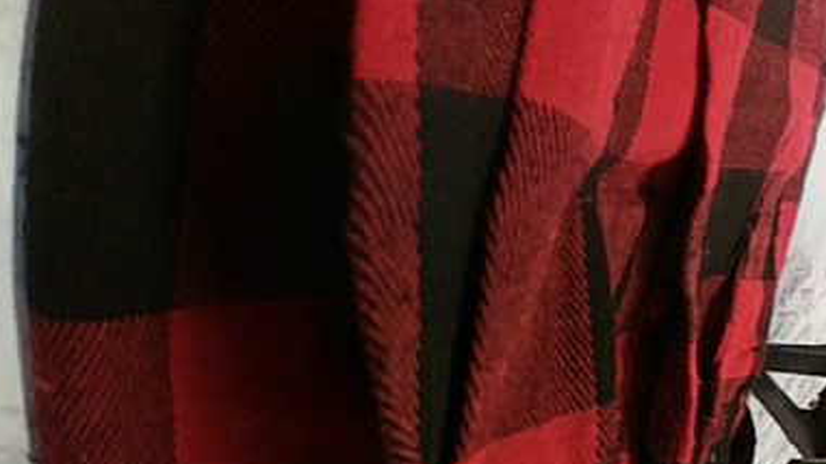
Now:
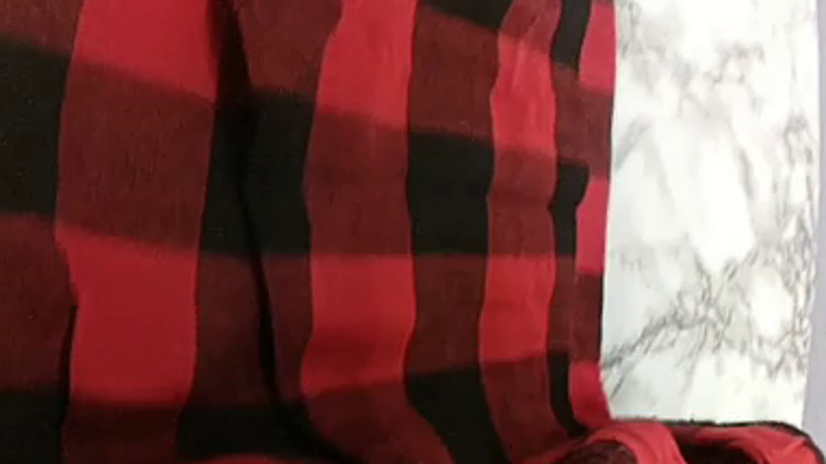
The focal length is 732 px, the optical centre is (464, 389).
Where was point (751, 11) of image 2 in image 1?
out of view
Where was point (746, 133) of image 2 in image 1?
out of view
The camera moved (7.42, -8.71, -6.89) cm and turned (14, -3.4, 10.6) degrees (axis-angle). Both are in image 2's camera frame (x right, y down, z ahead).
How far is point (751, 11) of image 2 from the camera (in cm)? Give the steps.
Same point in image 1: out of view, so can't triangulate
Depth by eye ≈ 43.8 cm
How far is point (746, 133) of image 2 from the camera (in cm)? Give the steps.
Same point in image 1: out of view, so can't triangulate
Depth by eye ≈ 44.4 cm
